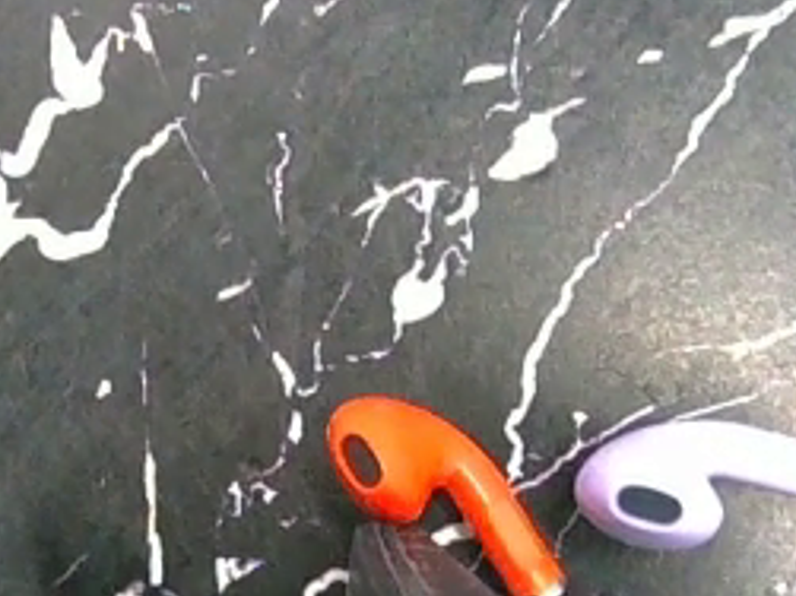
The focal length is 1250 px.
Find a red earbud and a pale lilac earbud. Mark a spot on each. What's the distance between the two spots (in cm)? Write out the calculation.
Red earbud: at (394, 448), depth ≈ 14.8 cm
Pale lilac earbud: at (648, 486), depth ≈ 13.1 cm
Gap in the image plane ≈ 2.5 cm
Depth gap = 14.8 − 13.1 = 1.7 cm
Straight-line distance = √(gap in the image plane² + depth gap²) = √(2.5² + 1.7²) = 3.0 cm
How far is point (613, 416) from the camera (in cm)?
14.7
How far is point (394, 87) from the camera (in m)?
0.157
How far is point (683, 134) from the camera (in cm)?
14.6
